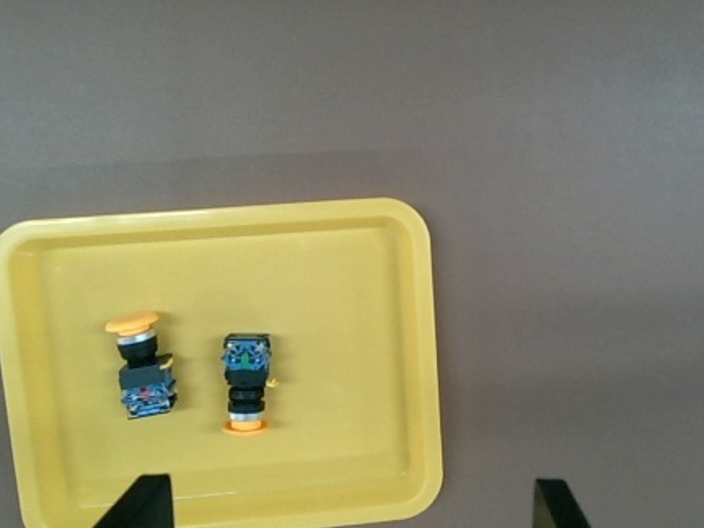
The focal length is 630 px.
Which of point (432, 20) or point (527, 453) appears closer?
point (432, 20)

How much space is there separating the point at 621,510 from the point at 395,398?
233mm

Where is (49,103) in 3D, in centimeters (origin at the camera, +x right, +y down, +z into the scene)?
(-23.3, -12.4, 50.6)

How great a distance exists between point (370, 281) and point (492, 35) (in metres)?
0.224

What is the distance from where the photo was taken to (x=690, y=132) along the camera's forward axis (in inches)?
20.31

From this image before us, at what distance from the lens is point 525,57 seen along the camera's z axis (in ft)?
1.665

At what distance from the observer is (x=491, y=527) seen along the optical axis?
54.6 cm

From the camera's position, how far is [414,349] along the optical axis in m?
0.513

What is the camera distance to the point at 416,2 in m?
0.502

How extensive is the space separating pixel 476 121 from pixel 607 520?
37.3cm

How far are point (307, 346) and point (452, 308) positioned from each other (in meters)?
0.125

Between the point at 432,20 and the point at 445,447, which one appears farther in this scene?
the point at 445,447

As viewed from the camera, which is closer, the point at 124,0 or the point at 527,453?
the point at 124,0

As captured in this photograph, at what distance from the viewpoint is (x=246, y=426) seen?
1.655 ft

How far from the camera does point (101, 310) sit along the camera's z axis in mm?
521

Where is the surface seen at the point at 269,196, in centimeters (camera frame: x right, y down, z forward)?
(-6.5, -5.4, 51.5)

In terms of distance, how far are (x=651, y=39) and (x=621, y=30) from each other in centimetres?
2.7

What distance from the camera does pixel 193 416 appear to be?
0.532 metres

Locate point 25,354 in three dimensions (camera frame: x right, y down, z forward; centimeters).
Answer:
(-24.9, 6.9, 50.0)

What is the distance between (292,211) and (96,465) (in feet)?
0.879

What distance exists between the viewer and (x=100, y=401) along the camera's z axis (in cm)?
52.9
